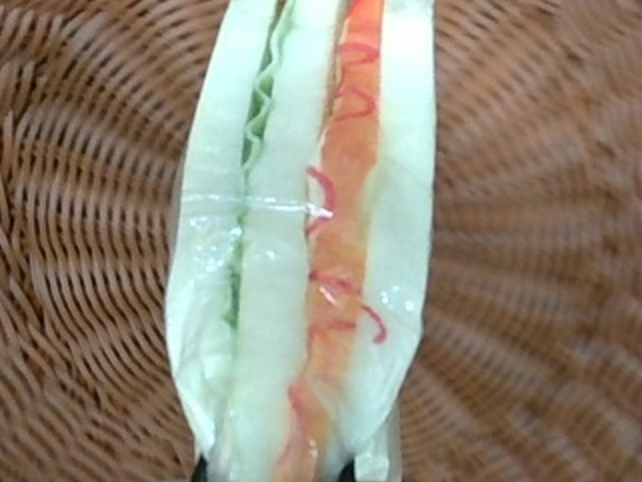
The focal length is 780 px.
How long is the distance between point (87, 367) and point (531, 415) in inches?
6.78

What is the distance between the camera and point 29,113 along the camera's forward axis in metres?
0.28

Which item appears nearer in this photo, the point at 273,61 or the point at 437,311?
the point at 273,61

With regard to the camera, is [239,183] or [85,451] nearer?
[239,183]

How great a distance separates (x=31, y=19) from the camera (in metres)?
0.26

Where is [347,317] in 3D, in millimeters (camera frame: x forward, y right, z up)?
(138, 5, -13)

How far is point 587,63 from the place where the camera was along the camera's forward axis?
0.830 feet

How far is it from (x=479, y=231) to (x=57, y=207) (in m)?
0.15

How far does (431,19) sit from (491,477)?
7.53 inches

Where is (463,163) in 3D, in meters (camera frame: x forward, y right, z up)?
(0.271, 0.050, 0.028)

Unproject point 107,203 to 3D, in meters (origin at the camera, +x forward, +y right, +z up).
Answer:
(0.286, -0.078, 0.014)

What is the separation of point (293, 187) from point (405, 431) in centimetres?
17.8

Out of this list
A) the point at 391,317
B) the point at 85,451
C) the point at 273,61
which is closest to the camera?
the point at 391,317

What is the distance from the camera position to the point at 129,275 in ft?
0.96

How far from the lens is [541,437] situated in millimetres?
289

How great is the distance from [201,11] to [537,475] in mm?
204

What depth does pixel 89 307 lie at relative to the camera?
0.30m

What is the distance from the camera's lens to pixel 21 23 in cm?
25.7

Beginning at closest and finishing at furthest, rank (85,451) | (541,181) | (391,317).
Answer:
(391,317), (541,181), (85,451)

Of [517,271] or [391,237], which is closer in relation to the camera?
[391,237]

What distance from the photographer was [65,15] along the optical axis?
0.27 m

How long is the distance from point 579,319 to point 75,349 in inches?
7.55

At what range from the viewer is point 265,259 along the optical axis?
0.463ft
